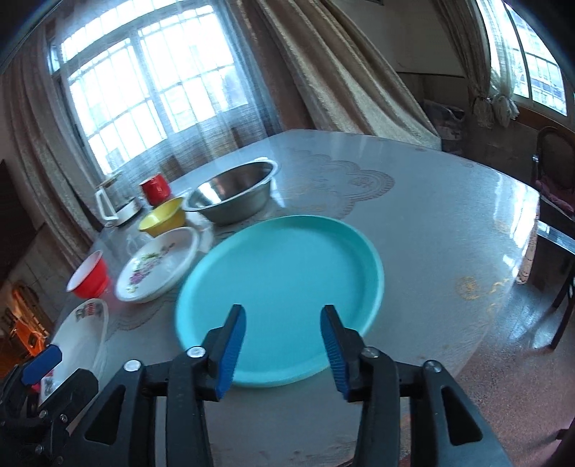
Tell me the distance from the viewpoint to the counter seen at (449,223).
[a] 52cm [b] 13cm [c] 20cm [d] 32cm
[c] 20cm
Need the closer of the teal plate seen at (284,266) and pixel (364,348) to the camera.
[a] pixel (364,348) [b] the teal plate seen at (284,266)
[a] pixel (364,348)
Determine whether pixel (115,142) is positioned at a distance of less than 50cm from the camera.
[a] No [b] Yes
[a] No
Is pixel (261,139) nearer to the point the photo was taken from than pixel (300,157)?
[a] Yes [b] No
[b] No
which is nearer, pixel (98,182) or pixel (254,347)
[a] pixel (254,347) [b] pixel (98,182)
[a] pixel (254,347)
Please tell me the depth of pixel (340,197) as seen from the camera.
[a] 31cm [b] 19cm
[a] 31cm
